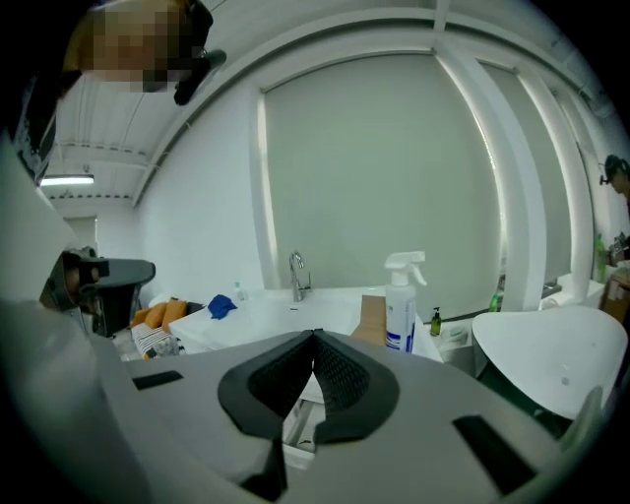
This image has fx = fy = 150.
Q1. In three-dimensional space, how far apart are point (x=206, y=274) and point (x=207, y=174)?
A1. 85.2 centimeters

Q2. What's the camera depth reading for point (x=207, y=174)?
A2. 100.4 centimeters

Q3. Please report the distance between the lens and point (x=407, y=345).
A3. 25.1 centimeters

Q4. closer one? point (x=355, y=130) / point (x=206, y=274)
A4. point (x=355, y=130)

